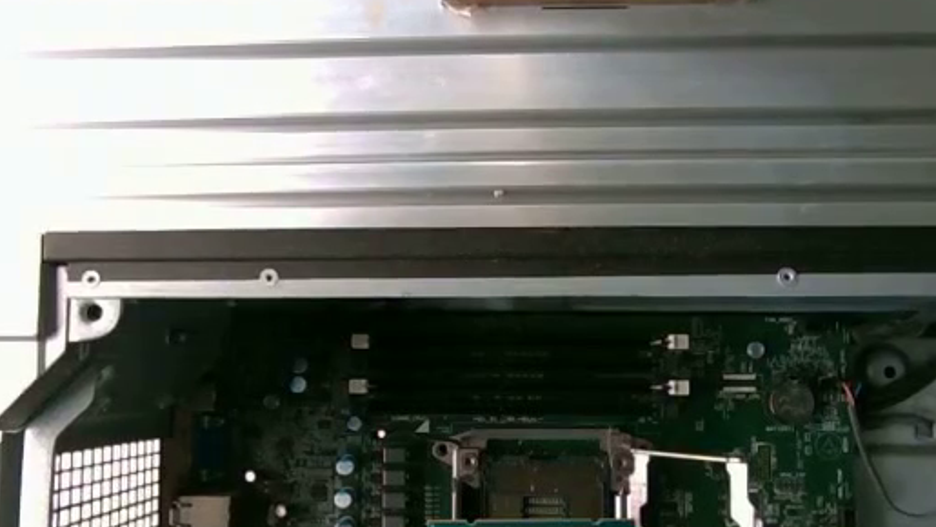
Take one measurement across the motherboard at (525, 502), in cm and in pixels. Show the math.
True size ≈ 30.5 cm
Edge pixels: (175, 495), (853, 509)
Apparent size = √((853 - 175)² + (509 - 495)²) = 678 px
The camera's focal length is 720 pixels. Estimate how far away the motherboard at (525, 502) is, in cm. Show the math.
Distance = focal length · true size / apparent size = 720 · 30.5 / 678 = 32.4 cm
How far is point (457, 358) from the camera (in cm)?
33.9
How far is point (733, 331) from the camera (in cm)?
33.7
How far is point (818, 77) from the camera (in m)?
0.36
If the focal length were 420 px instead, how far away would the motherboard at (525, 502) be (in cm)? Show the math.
Distance = focal length · true size / apparent size = 420 · 30.5 / 678 = 18.9 cm
